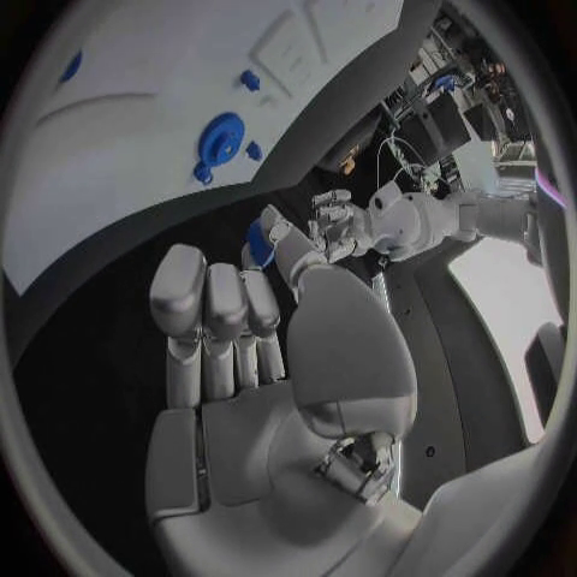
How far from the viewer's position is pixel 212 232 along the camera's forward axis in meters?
0.80

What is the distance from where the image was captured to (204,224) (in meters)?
0.78

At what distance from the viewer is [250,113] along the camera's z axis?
0.506 feet

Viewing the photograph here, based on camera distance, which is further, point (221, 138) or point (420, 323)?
point (420, 323)

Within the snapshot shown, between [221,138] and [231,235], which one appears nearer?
[221,138]

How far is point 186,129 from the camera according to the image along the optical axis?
0.11 m

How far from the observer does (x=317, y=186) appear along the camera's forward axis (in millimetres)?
2130

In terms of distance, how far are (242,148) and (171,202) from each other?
0.398 ft

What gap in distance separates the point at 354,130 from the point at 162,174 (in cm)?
142.4

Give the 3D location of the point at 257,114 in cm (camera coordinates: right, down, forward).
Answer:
(-3.3, -18.0, 16.5)

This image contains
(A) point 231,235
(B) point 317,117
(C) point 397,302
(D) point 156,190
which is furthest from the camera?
(C) point 397,302

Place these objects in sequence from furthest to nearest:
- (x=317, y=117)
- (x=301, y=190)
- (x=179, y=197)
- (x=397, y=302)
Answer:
(x=397, y=302), (x=301, y=190), (x=317, y=117), (x=179, y=197)

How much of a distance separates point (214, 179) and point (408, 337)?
253.2cm

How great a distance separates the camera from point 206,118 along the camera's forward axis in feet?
0.38

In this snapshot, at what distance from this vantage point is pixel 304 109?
22.2 cm

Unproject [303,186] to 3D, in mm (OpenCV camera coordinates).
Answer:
(237, -956, 1776)

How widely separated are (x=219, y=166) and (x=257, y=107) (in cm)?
8.6

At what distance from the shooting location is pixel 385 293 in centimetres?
253.2

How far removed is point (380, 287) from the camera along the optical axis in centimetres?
264.7

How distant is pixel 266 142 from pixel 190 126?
0.16m

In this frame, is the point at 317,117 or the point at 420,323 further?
the point at 420,323

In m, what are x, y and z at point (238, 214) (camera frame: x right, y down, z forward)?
(-0.285, -0.373, 0.971)

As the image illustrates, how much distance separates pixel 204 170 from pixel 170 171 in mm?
43
